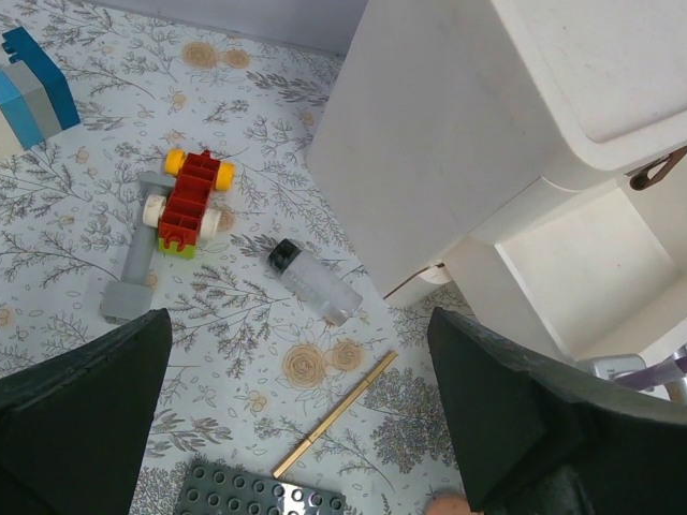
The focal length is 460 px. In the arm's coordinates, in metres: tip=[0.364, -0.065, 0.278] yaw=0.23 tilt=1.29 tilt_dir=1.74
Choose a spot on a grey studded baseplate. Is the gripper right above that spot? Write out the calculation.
Grey studded baseplate: at (222, 490)
Spot straight below the gripper: (230, 407)
Error right in the picture ≈ -0.002 m
Error up in the picture ≈ -0.063 m
Picture right, in the arm's axes = (cos(yaw), sin(yaw)) = (cos(0.23), sin(0.23)) = (0.974, 0.228)
Picture up, in the arm's axes = (-sin(yaw), cos(yaw)) = (-0.228, 0.974)
Move = error right × picture right + error up × picture up = -0.002 × (0.974, 0.228) + (-0.063) × (-0.228, 0.974) = (0.012, -0.062) m
Target = tip + move = (0.364, -0.065) + (0.012, -0.062) = (0.376, -0.127) m
Length of the move = √(0.012² + (-0.062)²) = 0.063 m
Lined up (within 0.02 m)? 0.063 ≥ 0.02, so no
